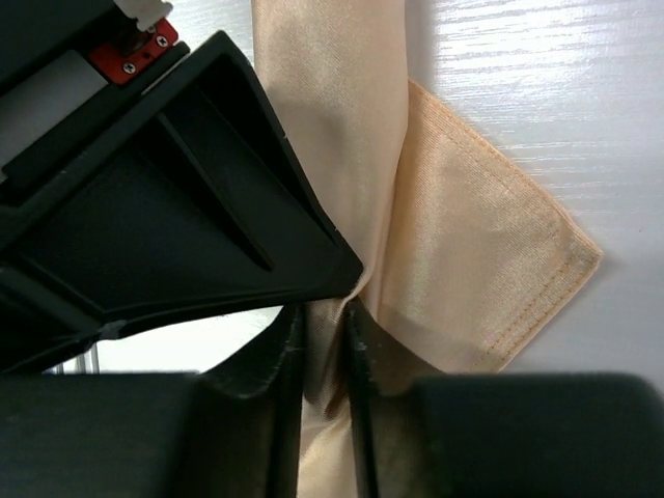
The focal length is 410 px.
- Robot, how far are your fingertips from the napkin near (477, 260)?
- Approximately 5.6 centimetres.
